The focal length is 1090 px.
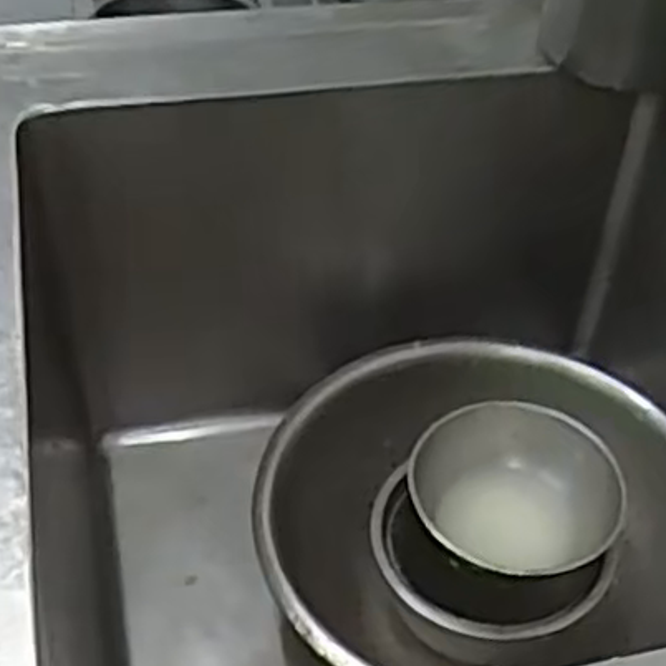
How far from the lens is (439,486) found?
0.916 m

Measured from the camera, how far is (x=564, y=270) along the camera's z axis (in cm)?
101.2

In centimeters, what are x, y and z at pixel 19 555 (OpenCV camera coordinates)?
(-15.6, 11.1, 54.5)

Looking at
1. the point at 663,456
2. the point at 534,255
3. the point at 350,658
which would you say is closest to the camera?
the point at 350,658

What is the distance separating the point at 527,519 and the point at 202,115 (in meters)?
0.416

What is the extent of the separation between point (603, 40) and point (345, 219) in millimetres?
251

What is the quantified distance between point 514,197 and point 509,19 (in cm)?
15.3

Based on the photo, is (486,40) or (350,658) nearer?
(350,658)

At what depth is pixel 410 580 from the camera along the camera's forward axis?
0.861 metres

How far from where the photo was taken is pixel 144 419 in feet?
3.472

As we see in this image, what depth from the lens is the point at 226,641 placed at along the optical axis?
94.9cm

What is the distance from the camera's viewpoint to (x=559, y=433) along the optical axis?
0.918 m

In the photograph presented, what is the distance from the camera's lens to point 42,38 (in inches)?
36.14

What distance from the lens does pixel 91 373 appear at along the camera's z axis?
0.991 metres

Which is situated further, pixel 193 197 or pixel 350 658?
pixel 193 197

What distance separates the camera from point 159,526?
1.009 metres

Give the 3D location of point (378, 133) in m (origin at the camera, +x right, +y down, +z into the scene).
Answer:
(0.038, -0.161, 0.910)

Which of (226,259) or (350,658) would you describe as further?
(226,259)

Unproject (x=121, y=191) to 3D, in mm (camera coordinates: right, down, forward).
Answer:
(-164, -109, 881)

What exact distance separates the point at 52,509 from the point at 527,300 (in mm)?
486

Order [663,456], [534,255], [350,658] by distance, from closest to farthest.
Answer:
[350,658] < [663,456] < [534,255]

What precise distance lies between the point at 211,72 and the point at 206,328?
22.6cm

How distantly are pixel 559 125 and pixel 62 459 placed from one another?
0.541 m
